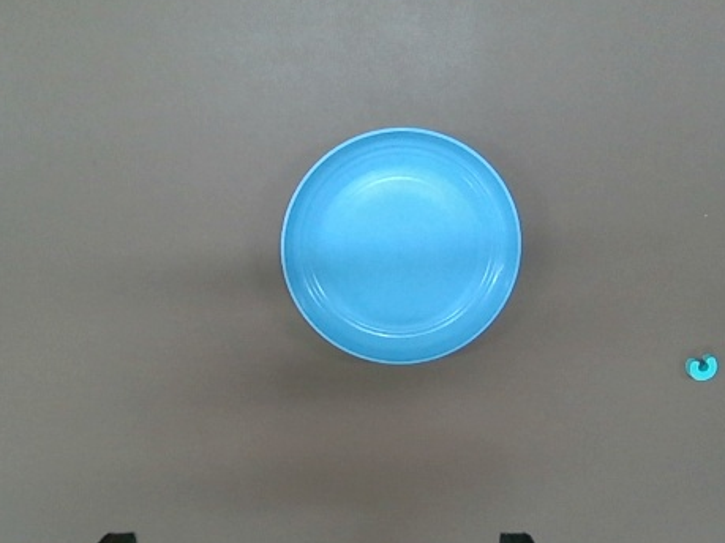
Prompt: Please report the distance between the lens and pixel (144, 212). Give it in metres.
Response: 0.52

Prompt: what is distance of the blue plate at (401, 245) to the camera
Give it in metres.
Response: 0.52

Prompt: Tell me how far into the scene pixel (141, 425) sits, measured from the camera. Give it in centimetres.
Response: 56

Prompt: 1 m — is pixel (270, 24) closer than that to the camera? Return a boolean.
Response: true

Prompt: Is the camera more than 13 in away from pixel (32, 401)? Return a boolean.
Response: true

